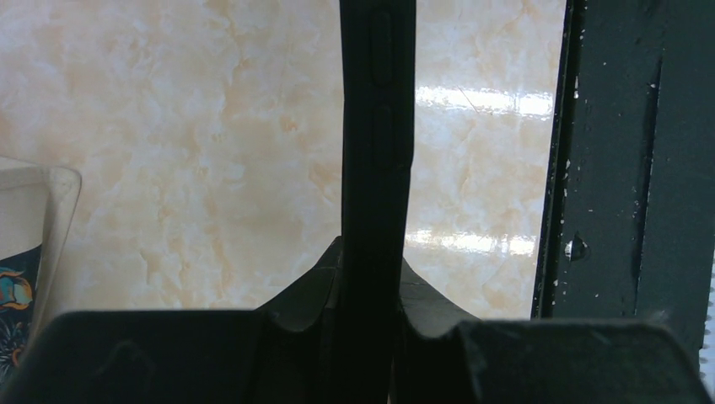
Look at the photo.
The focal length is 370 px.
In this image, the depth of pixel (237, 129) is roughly 29.0 cm.
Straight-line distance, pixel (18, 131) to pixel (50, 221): 8.0 cm.
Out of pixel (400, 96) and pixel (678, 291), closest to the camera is pixel (400, 96).
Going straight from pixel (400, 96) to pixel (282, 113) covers 24.3 cm.
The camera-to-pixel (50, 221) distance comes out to 28.4 cm.
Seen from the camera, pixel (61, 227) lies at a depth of 28.8 cm.
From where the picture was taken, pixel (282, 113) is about 29.0 cm away.
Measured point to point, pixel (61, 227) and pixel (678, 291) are 48.5 cm apart.
